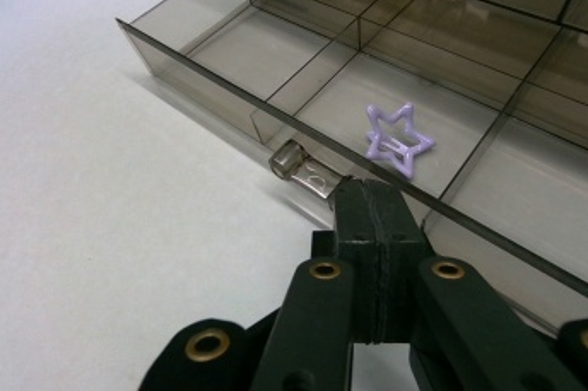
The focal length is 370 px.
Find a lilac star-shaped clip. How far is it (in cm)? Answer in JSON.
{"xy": [387, 147], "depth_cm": 14.5}
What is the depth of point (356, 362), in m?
0.104
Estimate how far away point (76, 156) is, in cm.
15.5
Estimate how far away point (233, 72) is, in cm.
17.7
